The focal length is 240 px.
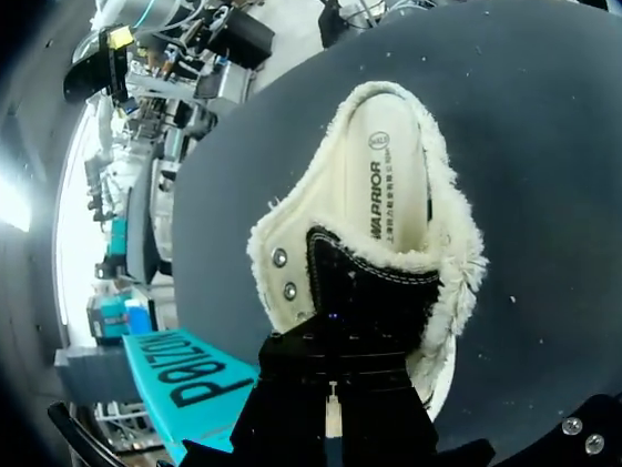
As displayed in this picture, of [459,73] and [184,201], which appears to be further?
[184,201]

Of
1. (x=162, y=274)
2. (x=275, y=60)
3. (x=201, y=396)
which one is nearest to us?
(x=201, y=396)

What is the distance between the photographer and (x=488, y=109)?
0.12 meters

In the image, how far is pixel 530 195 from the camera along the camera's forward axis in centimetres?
10.1

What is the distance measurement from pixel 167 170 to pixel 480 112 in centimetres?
130.6

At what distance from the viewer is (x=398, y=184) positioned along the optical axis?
0.12m

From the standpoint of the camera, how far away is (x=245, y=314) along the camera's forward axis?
0.28 m

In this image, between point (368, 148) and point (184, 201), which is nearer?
point (368, 148)

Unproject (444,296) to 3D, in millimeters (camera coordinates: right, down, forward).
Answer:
(57, 28, 88)

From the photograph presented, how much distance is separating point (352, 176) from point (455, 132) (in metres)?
0.09

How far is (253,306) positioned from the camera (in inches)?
10.79

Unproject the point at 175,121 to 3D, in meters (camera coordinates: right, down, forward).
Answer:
(-1.309, -1.040, 1.772)

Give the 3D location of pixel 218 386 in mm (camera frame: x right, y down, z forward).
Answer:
(-109, 173, 211)

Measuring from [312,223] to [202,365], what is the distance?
0.927 feet

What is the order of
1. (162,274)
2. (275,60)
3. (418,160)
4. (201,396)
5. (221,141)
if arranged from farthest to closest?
(275,60) > (162,274) > (221,141) > (201,396) > (418,160)

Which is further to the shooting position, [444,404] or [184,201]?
[184,201]

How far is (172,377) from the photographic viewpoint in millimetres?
213

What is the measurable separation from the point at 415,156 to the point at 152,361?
399mm

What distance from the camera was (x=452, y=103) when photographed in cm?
13.5

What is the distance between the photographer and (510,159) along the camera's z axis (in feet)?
0.36

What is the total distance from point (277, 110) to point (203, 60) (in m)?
2.29

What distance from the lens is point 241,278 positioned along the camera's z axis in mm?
292

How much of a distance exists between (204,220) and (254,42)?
1959mm
